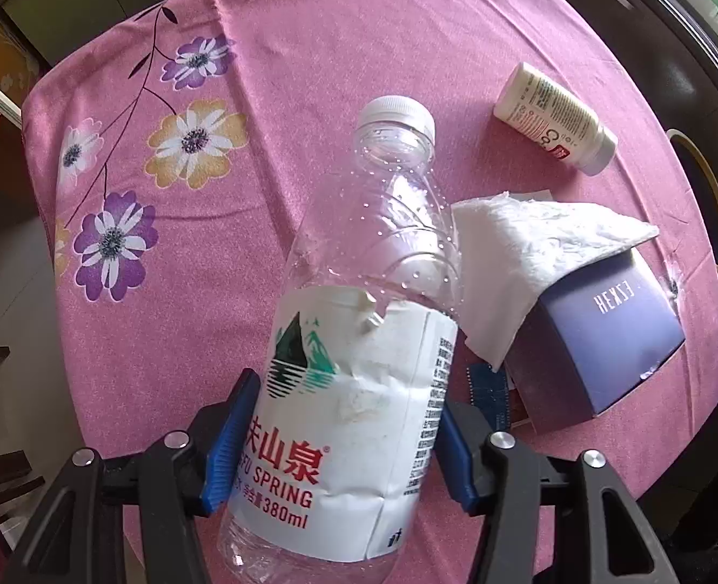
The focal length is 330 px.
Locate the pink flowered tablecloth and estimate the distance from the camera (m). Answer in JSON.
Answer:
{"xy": [233, 221], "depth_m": 0.171}

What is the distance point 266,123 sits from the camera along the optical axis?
18.2 centimetres

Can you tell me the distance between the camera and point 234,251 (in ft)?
0.552

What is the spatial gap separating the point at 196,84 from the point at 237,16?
0.086 meters

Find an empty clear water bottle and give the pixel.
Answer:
(368, 318)

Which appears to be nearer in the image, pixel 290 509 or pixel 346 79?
pixel 290 509

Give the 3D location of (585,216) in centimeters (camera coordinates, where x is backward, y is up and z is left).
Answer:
(-13.2, 3.7, -11.2)

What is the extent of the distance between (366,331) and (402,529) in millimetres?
58

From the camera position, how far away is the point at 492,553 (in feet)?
0.136

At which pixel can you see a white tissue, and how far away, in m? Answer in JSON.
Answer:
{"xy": [530, 241], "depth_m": 0.123}

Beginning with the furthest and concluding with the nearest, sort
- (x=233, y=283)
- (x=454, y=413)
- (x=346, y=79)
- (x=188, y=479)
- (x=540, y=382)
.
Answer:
(x=346, y=79)
(x=233, y=283)
(x=540, y=382)
(x=454, y=413)
(x=188, y=479)

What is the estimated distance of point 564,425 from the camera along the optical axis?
0.363 feet

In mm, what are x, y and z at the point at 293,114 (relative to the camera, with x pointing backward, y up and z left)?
(-184, 111, 40)

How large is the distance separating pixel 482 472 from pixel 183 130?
23.6 centimetres

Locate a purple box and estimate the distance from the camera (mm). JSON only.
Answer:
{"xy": [605, 340], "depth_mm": 104}

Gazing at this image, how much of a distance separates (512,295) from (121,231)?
215 millimetres

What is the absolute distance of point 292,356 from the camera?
8.4 centimetres

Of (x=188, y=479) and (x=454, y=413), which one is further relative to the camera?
(x=454, y=413)

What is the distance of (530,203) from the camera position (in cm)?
15.2

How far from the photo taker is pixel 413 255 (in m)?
0.093

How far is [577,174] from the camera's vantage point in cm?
19.3

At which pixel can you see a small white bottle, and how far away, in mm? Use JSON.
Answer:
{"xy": [552, 117], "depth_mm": 157}
